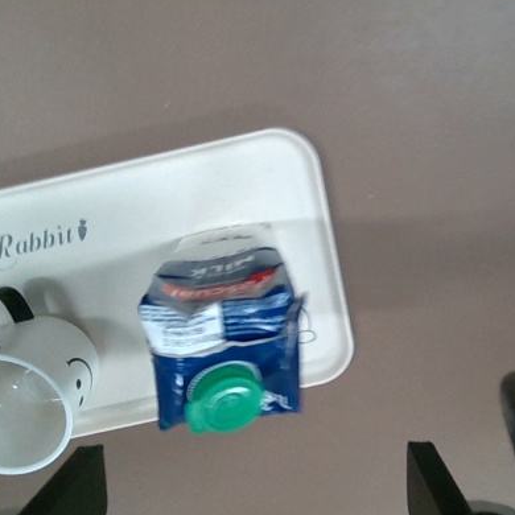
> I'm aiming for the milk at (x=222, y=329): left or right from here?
left
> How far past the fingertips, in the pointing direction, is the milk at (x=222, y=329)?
12.2 centimetres
